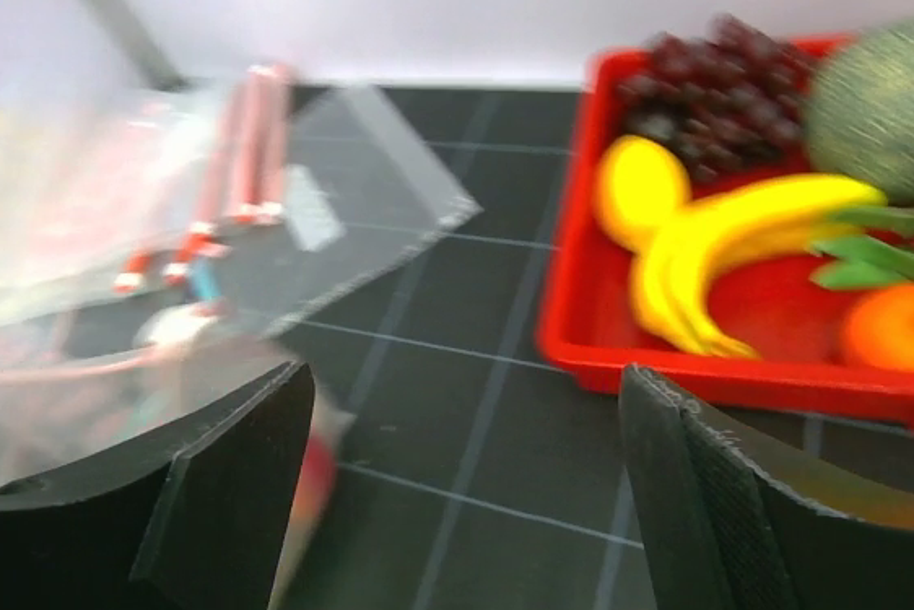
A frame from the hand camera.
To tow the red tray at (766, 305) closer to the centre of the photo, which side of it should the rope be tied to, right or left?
Left.
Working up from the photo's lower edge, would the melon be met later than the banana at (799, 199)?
Yes.
